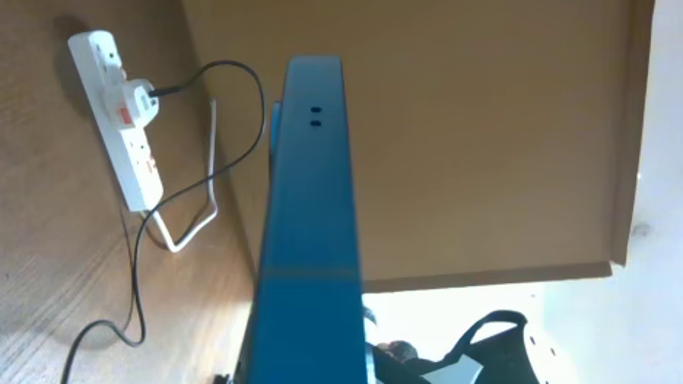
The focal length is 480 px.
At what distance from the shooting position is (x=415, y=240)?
40.14 inches

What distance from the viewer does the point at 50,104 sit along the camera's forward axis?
44.3cm

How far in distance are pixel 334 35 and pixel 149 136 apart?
38.8 cm

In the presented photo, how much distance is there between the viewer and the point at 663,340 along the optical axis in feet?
10.122

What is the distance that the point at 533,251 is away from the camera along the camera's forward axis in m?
1.019

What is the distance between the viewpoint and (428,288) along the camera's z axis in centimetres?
105.9

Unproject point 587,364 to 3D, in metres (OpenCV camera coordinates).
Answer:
(1.636, 1.149, 3.182)

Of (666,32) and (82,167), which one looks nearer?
(82,167)

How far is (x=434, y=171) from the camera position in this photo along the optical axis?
0.952 meters

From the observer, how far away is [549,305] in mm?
3038

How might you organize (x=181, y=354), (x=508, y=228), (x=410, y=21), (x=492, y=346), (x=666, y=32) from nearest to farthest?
(x=492, y=346), (x=181, y=354), (x=410, y=21), (x=508, y=228), (x=666, y=32)

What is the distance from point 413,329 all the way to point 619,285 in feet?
4.257

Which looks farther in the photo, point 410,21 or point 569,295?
point 569,295

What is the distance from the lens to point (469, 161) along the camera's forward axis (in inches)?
37.02

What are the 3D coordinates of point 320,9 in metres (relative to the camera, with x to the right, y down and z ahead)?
(-0.038, -0.320, 0.842)

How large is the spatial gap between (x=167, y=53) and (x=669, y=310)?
3.367 meters

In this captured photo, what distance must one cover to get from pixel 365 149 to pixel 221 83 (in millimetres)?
308

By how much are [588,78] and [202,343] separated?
79.8 centimetres

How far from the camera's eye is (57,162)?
1.442ft

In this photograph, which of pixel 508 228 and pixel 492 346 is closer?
pixel 492 346

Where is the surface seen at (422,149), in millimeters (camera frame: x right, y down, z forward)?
(156, -82, 935)

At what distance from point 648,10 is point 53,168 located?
0.901 meters

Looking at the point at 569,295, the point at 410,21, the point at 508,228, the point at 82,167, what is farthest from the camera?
the point at 569,295
